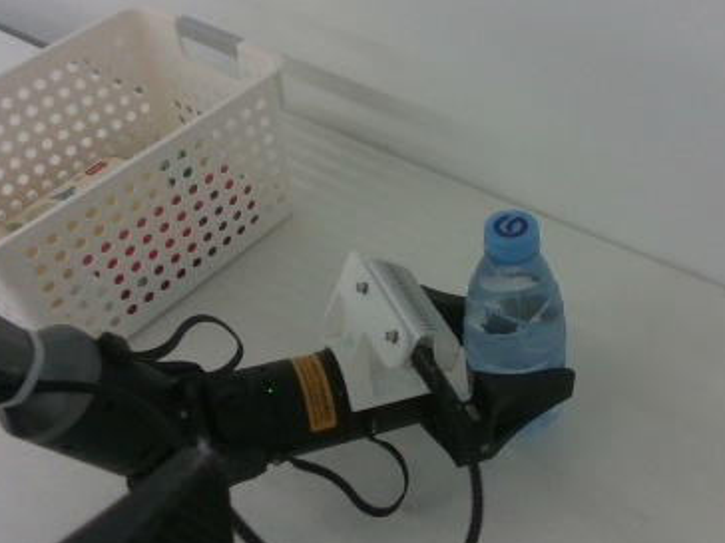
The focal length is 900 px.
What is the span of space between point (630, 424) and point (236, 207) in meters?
0.34

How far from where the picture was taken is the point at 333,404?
1.619ft

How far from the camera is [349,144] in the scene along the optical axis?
0.86 metres

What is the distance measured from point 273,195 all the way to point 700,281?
0.35 m

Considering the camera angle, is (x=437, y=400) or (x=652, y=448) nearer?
(x=437, y=400)

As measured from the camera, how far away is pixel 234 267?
74.5 cm

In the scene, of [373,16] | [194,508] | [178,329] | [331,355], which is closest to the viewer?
[194,508]

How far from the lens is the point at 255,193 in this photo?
0.74 m

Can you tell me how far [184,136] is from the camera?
25.03 inches

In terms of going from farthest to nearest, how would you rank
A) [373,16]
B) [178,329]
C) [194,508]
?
[373,16] > [178,329] > [194,508]

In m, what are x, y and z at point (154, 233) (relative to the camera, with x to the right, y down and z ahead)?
(-0.148, -0.027, 0.658)

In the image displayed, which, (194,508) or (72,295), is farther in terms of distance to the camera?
(72,295)

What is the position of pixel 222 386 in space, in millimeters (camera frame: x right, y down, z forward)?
(-74, 62, 487)

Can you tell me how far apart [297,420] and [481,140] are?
0.35 meters

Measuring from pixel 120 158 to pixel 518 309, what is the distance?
45.8 cm

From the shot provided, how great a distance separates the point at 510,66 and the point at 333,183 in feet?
0.69

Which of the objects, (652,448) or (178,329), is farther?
(178,329)

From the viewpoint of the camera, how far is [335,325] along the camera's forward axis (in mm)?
517

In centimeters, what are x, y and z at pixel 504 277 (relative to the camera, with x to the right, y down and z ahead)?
(7.9, 0.3, 49.7)

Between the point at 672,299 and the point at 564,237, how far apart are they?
10.5cm

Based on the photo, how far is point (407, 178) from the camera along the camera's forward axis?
2.652 ft

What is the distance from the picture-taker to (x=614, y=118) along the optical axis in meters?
0.64

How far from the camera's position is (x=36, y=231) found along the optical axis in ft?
1.85
